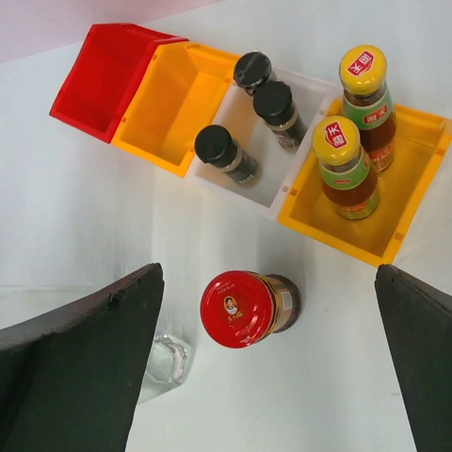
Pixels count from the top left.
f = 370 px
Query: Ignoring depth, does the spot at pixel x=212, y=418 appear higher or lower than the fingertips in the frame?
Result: Lower
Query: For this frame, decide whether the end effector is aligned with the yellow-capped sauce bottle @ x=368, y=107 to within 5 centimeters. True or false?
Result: False
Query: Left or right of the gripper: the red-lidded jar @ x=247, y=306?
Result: Left
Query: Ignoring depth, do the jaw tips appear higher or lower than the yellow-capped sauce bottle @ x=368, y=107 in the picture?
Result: Lower
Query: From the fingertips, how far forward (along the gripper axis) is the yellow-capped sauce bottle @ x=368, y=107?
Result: 16.8 centimeters
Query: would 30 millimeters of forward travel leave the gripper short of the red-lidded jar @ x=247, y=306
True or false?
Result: True
